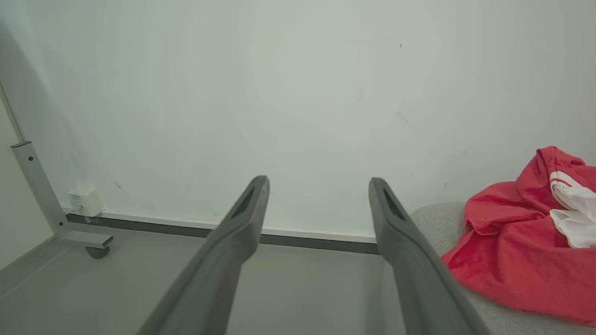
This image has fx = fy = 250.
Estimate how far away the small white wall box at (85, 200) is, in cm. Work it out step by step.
Physical size ~ 11.1 cm
Edge pixels: (81, 185), (90, 216)
Size in pixels = sqrt((90 - 81)**2 + (216 - 185)**2) = 32 px
Depth = focal length * physical size / size in pixels = 250 * 11.1 / 32 = 86.7 cm
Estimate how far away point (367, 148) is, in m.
0.653
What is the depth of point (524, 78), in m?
0.529
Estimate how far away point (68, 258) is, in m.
0.784
